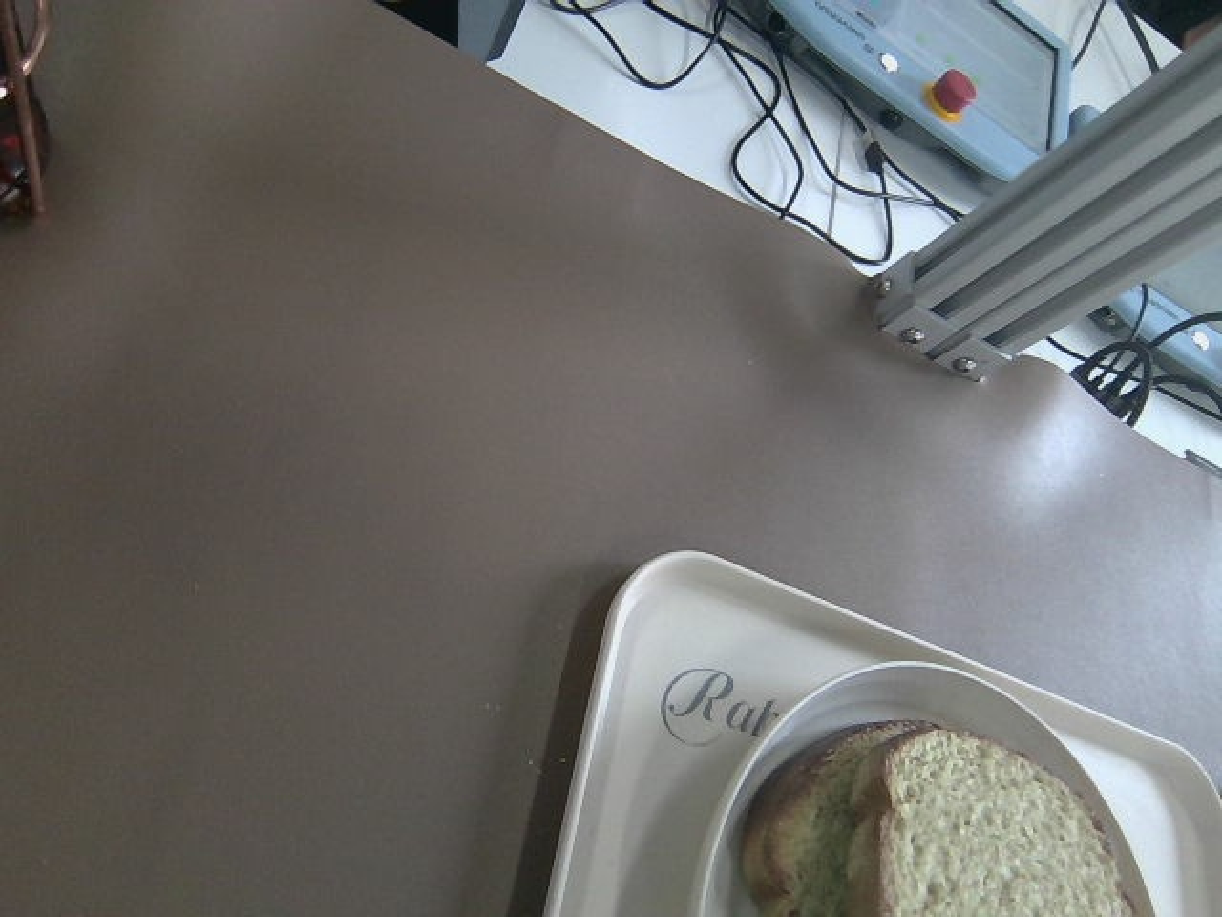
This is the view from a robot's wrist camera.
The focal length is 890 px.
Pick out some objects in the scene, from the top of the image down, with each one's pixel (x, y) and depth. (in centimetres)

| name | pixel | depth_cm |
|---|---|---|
| copper wire basket | [20, 56] | 21.4 |
| white tray | [699, 654] | 30.8 |
| white bowl | [944, 696] | 32.7 |
| bread slice | [951, 824] | 28.0 |
| bread slice | [800, 824] | 27.8 |

